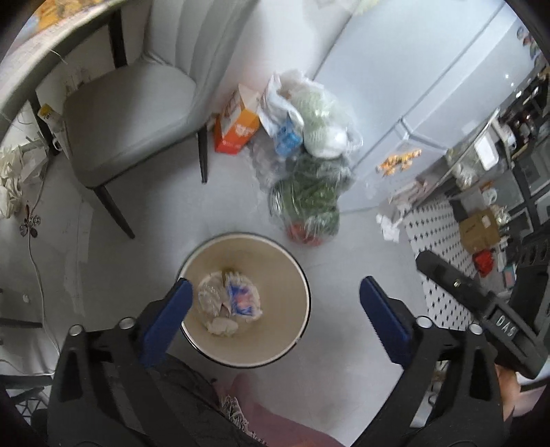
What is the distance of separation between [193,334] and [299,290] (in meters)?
0.217

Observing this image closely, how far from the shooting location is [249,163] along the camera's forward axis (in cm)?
99.2

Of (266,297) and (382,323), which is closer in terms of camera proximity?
(382,323)

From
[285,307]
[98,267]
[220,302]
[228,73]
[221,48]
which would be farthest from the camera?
[228,73]

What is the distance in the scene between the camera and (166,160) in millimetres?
831

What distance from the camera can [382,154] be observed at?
613mm

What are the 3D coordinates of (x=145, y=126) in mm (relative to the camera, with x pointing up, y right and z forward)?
(211, -292, 377)

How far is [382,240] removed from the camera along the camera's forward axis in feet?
3.657

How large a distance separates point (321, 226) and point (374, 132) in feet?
1.306

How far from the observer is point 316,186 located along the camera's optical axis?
715mm

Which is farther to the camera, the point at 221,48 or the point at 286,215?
the point at 286,215

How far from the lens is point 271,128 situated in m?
0.778

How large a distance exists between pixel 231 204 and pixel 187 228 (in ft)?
0.689

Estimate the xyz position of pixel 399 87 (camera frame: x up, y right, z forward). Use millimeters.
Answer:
(412, 385, 473)

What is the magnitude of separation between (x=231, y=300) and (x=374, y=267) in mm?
813

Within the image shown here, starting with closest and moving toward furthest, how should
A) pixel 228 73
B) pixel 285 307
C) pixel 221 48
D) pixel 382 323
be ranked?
pixel 382 323 < pixel 221 48 < pixel 285 307 < pixel 228 73

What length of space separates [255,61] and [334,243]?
0.908 m

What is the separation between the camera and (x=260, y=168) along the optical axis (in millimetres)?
908

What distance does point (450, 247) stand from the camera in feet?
4.651

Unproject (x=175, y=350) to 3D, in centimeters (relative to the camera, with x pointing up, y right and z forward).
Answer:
(-45.8, -34.8, 57.8)

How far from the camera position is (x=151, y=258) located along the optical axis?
2.225 ft

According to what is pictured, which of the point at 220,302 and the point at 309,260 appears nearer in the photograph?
the point at 220,302

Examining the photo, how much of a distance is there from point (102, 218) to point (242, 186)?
636 mm
